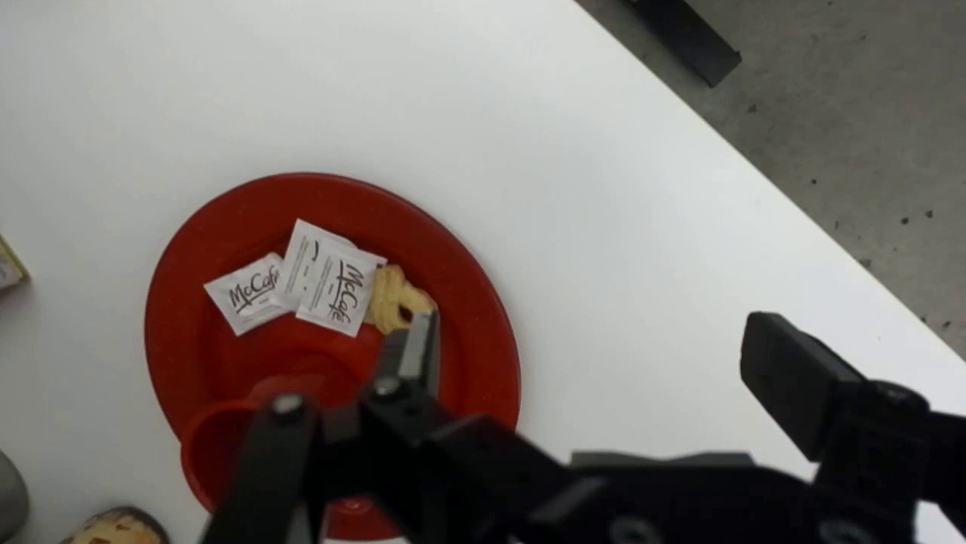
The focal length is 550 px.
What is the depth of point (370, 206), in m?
0.347
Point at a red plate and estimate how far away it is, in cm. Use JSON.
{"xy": [209, 363], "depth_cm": 39.7}
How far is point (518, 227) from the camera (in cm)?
34.4
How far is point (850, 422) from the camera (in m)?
0.099
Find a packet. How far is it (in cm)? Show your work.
Location: (243, 289)
Edge pixels: (240, 269), (266, 321)
Span in the image = sqrt((266 - 240)^2 + (321 - 269)^2) = 58 px
Actual span ≈ 4.0 cm
Depth = focal length * actual span / span in the image = 550 * 4.0 / 58 = 37.9 cm
